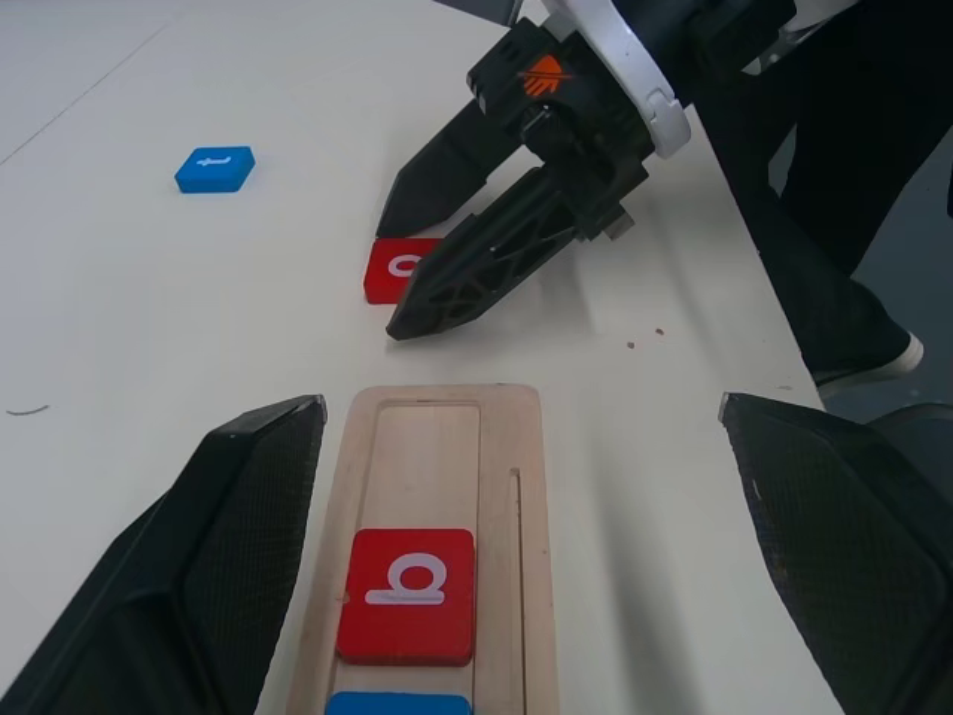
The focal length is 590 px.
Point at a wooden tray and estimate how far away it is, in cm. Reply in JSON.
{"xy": [435, 458], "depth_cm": 17.7}
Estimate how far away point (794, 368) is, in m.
0.203
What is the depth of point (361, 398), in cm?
19.2
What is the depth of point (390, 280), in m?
0.224
